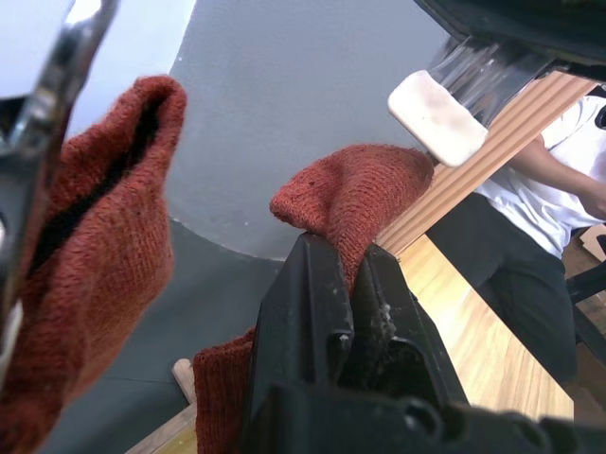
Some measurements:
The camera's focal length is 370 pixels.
I'd like the distance from the camera to the point at 358,215. Tell me briefly. It's roughly 8.2 centimeters from the lens.
Say the depth of the point at 557,48. Tell me briefly. 8.6 centimeters.
What is the depth value of the point at 531,200? Tell me briefly. Close to 92.7 centimeters.
From where this photo was taken, how far away is the point at 424,85? Tell me briefly. Roughly 9.8 centimeters from the viewpoint.
When you look at this photo, can you tell me which of the two, the point at 347,151 or the point at 352,233, is positioned farther away from the camera that took it? Tell me briefly. The farther one is the point at 347,151.
What distance separates the point at 531,200 from the point at 424,85? Tell me briefly. Estimated: 99.8 centimeters.
Range to the point at 409,326? Tell me briefly. Roughly 6.5 centimeters from the viewpoint.
For the log: distance between the point at 347,151 and the point at 557,48? Tell me briefly. Roughly 5.5 centimeters in a straight line.
